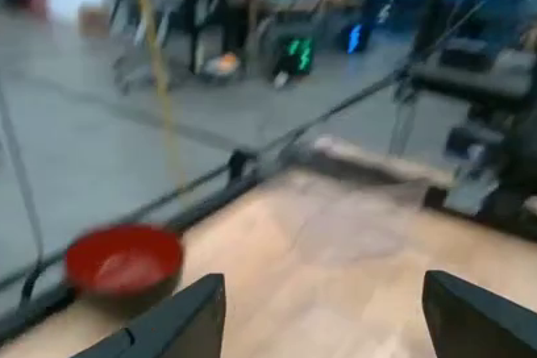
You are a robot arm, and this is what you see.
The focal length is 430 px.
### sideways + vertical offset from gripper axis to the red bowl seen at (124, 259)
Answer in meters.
Move 0.172 meters left and 0.141 meters down.

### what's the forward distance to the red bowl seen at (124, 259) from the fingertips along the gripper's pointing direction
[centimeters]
It's 29.7 centimeters.

